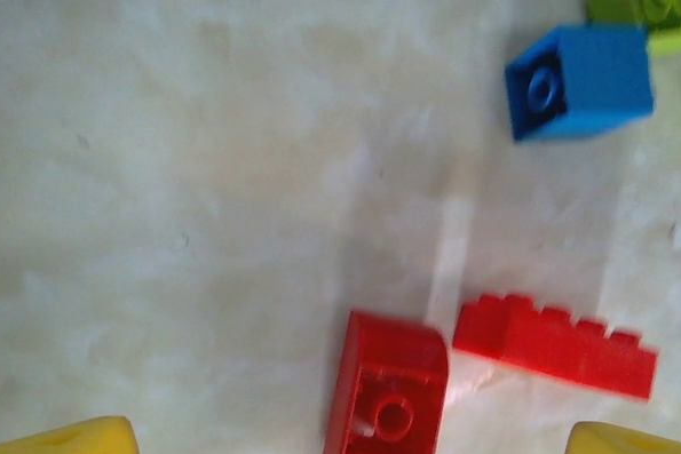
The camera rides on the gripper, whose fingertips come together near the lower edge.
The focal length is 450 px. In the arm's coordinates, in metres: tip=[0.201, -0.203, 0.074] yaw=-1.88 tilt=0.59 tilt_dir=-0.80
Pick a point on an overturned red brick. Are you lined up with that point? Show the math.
Overturned red brick: at (383, 408)
Spot straight below the gripper: (294, 388)
Offset right in the image ≈ 0.026 m
Offset up in the image ≈ -0.005 m
Image right, in the arm's axes = (cos(yaw), sin(yaw)) = (cos(-1.88), sin(-1.88)) = (-0.304, -0.953)
Image up, in the arm's axes = (-sin(yaw), cos(yaw)) = (0.953, -0.304)
Move = offset right * image right + offset up * image up = 0.026 * (-0.304, -0.953) + (-0.005) * (0.953, -0.304) = (-0.013, -0.023) m
Target = tip + move = (0.201, -0.203) + (-0.013, -0.023) = (0.188, -0.226) m
Distance to move = sqrt((-0.013)^2 + (-0.023)^2) = 0.026 m
Lined up (within 0.02 m)? 0.026 >= 0.02, so no
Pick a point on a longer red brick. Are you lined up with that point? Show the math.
Longer red brick: at (555, 347)
Spot straight below the gripper: (294, 388)
Offset right in the image ≈ 0.081 m
Offset up in the image ≈ 0.014 m
Image right, in the arm's axes = (cos(yaw), sin(yaw)) = (cos(-1.88), sin(-1.88)) = (-0.304, -0.953)
Image up, in the arm's axes = (-sin(yaw), cos(yaw)) = (0.953, -0.304)
Move = offset right * image right + offset up * image up = 0.081 * (-0.304, -0.953) + 0.014 * (0.953, -0.304) = (-0.011, -0.081) m
Target = tip + move = (0.201, -0.203) + (-0.011, -0.081) = (0.190, -0.284) m
Distance to move = sqrt((-0.011)^2 + (-0.081)^2) = 0.082 m
Lined up (within 0.02 m)? 0.082 >= 0.02, so no
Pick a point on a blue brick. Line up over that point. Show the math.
Blue brick: at (578, 82)
Spot straight below the gripper: (294, 388)
Offset right in the image ≈ 0.091 m
Offset up in the image ≈ 0.105 m
Image right, in the arm's axes = (cos(yaw), sin(yaw)) = (cos(-1.88), sin(-1.88)) = (-0.304, -0.953)
Image up, in the arm's axes = (-sin(yaw), cos(yaw)) = (0.953, -0.304)
Move = offset right * image right + offset up * image up = 0.091 * (-0.304, -0.953) + 0.105 * (0.953, -0.304) = (0.072, -0.119) m
Target = tip + move = (0.201, -0.203) + (0.072, -0.119) = (0.273, -0.322) m
Distance to move = sqrt(0.072^2 + (-0.119)^2) = 0.139 m
Lined up before the move (within 0.02 m)? 0.139 >= 0.02, so no
